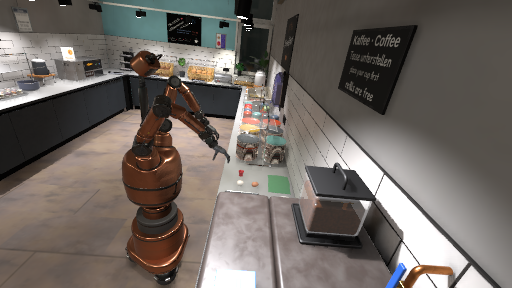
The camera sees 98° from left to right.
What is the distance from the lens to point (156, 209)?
5.493 feet

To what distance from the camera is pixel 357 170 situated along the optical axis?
846mm

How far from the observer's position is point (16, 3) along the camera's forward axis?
3300 millimetres

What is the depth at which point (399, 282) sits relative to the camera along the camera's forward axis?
47.3cm

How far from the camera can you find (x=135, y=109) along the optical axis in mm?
5546

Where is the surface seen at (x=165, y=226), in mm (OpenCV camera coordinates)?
(-698, 636, 1722)

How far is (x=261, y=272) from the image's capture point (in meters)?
0.53

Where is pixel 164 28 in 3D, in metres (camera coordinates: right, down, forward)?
(-2.148, -2.711, 5.241)

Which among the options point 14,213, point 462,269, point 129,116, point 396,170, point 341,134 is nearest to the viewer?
point 462,269

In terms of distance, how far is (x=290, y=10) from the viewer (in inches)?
118.85

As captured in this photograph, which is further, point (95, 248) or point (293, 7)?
point (293, 7)

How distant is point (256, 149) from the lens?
212.3cm

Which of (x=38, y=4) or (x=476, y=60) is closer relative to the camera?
(x=476, y=60)

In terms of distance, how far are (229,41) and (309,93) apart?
438.6cm

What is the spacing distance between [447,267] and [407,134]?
32.4cm

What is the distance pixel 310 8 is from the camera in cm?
189.2

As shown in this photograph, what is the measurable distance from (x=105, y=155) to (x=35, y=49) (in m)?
2.13

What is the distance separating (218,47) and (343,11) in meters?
4.76

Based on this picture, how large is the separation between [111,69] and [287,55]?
473.2 cm

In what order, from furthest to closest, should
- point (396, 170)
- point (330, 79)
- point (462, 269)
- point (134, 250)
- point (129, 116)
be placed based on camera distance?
point (129, 116) → point (134, 250) → point (330, 79) → point (396, 170) → point (462, 269)

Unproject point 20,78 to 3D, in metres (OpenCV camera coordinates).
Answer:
(-3.648, -1.015, 3.459)

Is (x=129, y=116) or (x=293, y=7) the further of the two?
(x=129, y=116)

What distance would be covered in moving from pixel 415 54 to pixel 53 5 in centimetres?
558.7
